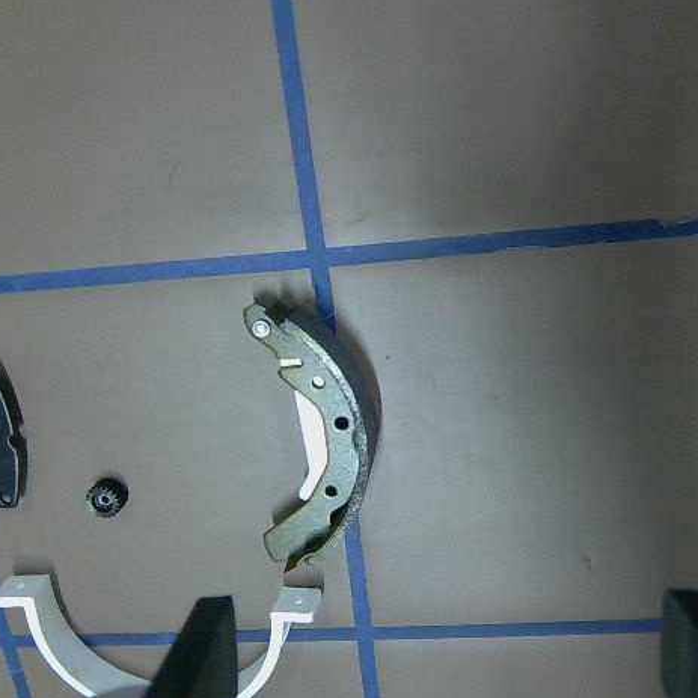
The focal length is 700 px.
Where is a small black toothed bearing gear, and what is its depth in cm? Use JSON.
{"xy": [106, 498], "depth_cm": 41.8}
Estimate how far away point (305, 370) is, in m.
0.37
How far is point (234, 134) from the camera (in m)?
0.35
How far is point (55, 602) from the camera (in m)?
0.45
